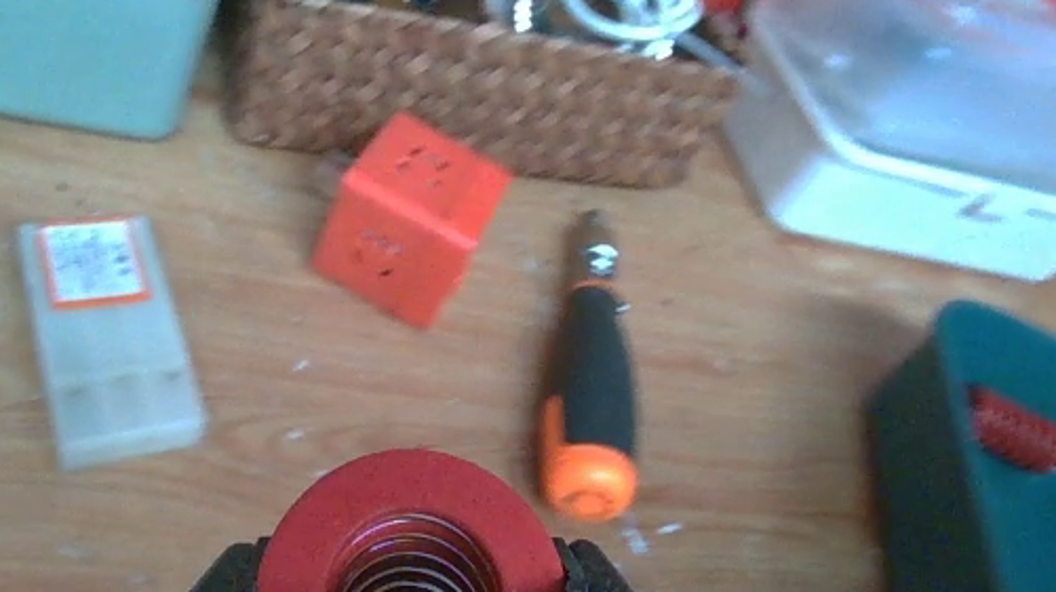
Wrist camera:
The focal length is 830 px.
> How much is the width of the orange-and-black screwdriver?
32 millimeters, roughly.
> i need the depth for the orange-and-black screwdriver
Around 311 millimeters.
